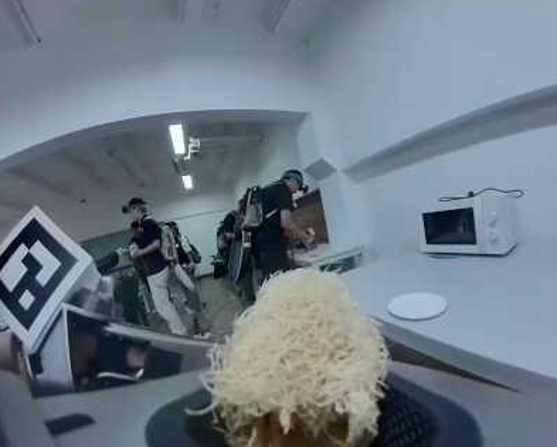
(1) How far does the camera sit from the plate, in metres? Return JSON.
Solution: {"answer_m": 0.44}
